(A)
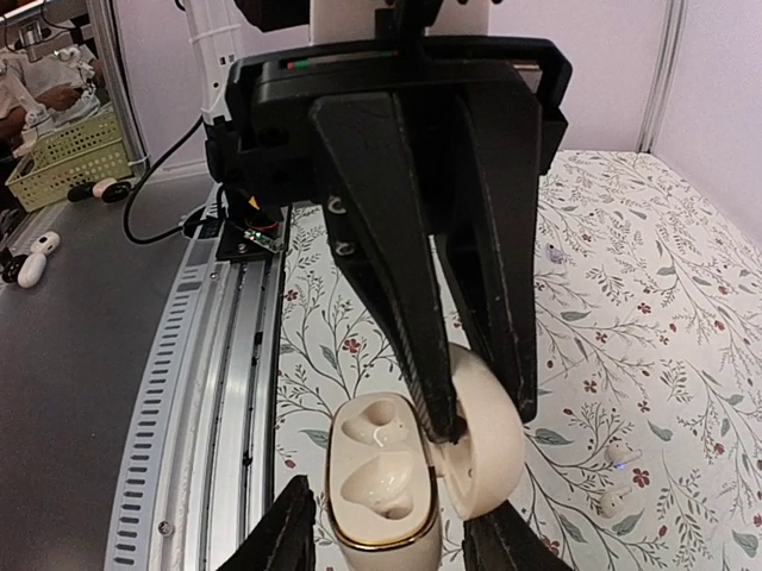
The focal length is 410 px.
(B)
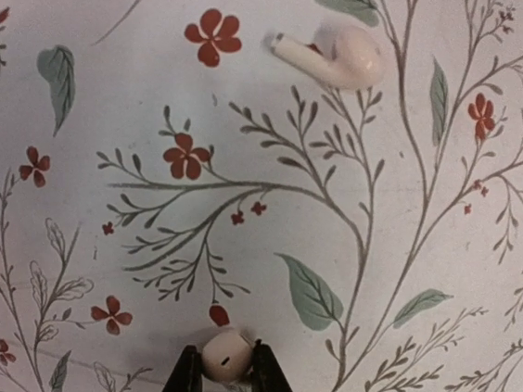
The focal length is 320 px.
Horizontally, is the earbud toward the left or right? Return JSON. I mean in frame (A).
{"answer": "right"}

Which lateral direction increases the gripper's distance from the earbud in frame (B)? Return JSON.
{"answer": "left"}

